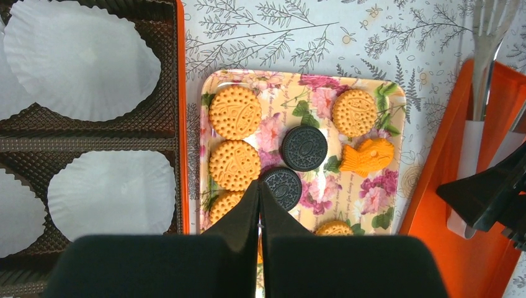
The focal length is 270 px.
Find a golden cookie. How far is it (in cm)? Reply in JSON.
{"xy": [234, 112], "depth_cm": 23.9}
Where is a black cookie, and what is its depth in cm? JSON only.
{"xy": [281, 179], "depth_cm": 25.7}
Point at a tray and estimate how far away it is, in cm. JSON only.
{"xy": [46, 139], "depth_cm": 17.9}
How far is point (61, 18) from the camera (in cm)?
20.0
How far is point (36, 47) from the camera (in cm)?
19.5
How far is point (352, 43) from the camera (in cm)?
27.4
